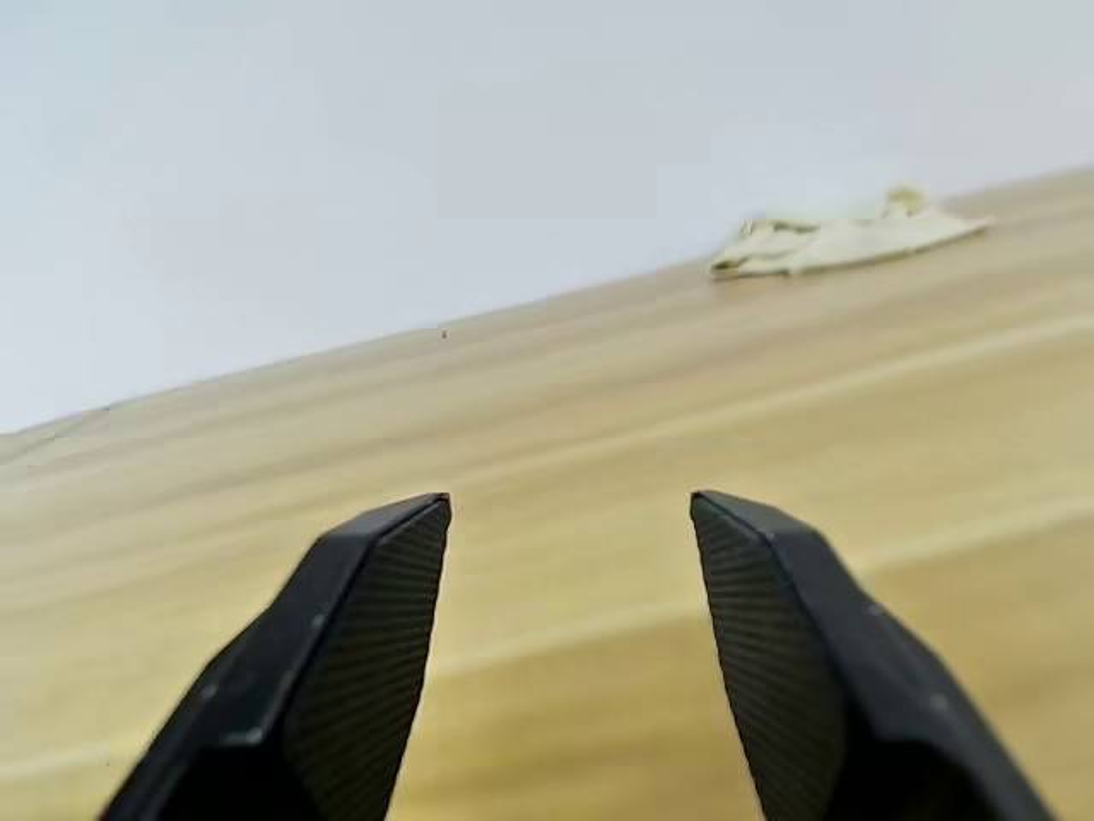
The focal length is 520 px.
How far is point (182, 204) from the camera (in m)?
0.54
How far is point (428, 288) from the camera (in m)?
0.60
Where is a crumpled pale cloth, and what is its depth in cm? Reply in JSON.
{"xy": [840, 235], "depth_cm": 52.2}
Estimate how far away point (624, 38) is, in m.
0.50
